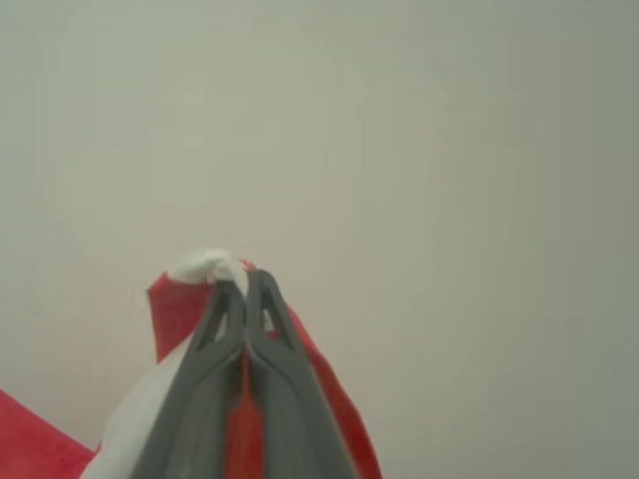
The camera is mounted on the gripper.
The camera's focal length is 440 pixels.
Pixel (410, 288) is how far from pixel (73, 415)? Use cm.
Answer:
Around 27.6 cm
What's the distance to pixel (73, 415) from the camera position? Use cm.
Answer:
Around 31.2 cm
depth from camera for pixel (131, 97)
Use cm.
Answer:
Around 31.2 cm
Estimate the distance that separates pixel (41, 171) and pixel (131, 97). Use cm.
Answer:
Around 9.4 cm
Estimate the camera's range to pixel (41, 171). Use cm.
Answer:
Around 31.8 cm
